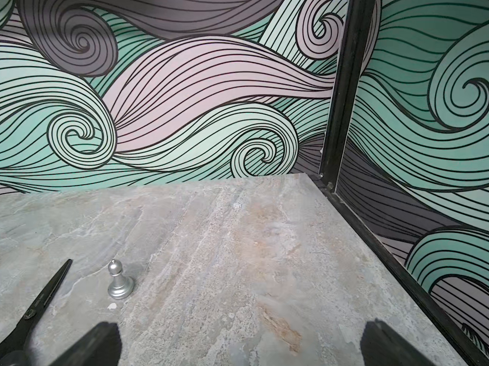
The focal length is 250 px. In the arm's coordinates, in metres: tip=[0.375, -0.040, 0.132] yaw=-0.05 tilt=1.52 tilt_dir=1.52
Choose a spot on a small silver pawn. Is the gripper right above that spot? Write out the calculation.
Small silver pawn: at (119, 282)
Going straight down, the gripper lands: below the image
Offset right in the image: about -0.125 m
Offset up in the image: about 0.129 m
Image right, in the arm's axes = (cos(yaw), sin(yaw)) = (cos(-0.05), sin(-0.05)) = (0.999, -0.050)
Image up, in the arm's axes = (-sin(yaw), cos(yaw)) = (0.050, 0.999)
Move = offset right * image right + offset up * image up = -0.125 * (0.999, -0.050) + 0.129 * (0.050, 0.999) = (-0.118, 0.135) m
Goal = tip + move = (0.375, -0.040) + (-0.118, 0.135) = (0.257, 0.095) m
Distance to move = sqrt((-0.118)^2 + 0.135^2) = 0.179 m
Lined up (within 0.02 m)? 0.179 >= 0.02, so no
